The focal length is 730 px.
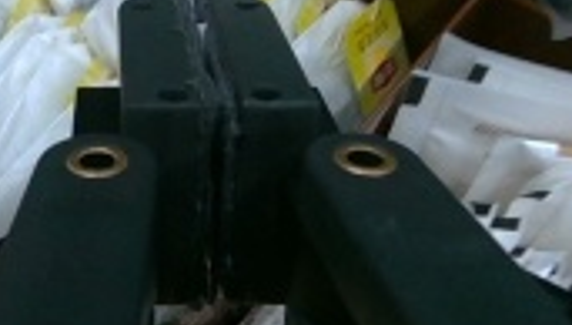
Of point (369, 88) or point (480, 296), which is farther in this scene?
point (369, 88)

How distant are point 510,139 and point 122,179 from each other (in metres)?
0.113

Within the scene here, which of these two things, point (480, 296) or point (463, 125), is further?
point (463, 125)

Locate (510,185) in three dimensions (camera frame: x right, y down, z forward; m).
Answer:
(0.047, 0.004, 0.170)

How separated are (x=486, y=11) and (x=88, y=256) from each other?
147mm

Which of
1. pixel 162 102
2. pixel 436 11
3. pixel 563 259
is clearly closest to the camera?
pixel 162 102

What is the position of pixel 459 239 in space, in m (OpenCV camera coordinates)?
(0.015, 0.007, 0.071)

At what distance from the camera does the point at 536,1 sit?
0.183m

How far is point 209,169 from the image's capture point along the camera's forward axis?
8.9 cm

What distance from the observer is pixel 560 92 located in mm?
170

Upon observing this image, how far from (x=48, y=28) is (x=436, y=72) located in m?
0.100

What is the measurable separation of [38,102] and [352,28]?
8.5 cm

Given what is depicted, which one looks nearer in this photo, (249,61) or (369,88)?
(249,61)

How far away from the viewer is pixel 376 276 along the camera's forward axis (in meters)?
0.066

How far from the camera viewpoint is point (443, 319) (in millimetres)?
61

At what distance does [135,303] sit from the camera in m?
0.059

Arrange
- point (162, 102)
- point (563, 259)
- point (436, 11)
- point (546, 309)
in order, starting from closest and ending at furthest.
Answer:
1. point (546, 309)
2. point (162, 102)
3. point (563, 259)
4. point (436, 11)

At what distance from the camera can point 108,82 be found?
188mm

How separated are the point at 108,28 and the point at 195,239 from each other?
114mm

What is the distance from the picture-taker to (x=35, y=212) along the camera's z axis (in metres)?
0.068

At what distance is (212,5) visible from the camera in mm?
119

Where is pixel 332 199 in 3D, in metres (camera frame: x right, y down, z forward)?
(0.004, 0.003, 0.076)

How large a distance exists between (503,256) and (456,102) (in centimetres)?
10.9
